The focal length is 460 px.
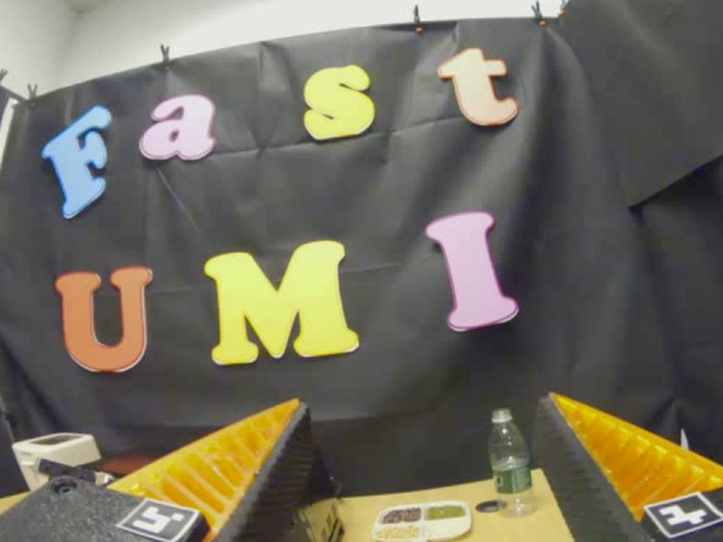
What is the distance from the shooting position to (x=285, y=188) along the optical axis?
1.128 metres

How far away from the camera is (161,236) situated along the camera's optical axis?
1.099m

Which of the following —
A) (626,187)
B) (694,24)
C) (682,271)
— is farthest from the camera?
(626,187)

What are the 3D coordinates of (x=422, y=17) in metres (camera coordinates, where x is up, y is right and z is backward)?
(0.944, 0.182, -1.271)

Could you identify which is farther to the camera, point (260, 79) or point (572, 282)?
point (260, 79)

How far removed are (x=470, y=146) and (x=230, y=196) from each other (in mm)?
638

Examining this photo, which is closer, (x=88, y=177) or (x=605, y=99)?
(x=605, y=99)

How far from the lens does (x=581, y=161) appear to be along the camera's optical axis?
104.3cm

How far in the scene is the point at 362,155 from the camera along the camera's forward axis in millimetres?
1135

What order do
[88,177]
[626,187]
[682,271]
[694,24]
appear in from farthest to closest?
[88,177] > [626,187] > [682,271] > [694,24]

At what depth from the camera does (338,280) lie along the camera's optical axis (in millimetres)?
1067

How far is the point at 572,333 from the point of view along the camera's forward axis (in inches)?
37.95

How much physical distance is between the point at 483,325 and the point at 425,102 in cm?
69.5

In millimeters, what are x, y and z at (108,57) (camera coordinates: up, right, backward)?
(1126, -1302, -1737)

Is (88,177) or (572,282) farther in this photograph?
(88,177)

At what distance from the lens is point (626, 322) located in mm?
922

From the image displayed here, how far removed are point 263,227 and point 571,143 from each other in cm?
84.0

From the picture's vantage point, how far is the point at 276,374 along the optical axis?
39.87 inches

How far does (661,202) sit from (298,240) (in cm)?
86.2

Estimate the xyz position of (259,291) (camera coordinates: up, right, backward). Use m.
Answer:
(-0.058, -0.245, -1.065)

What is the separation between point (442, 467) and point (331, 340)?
41.9 centimetres

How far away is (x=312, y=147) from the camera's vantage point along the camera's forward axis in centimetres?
115.1

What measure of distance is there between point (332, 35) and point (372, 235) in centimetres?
75.5
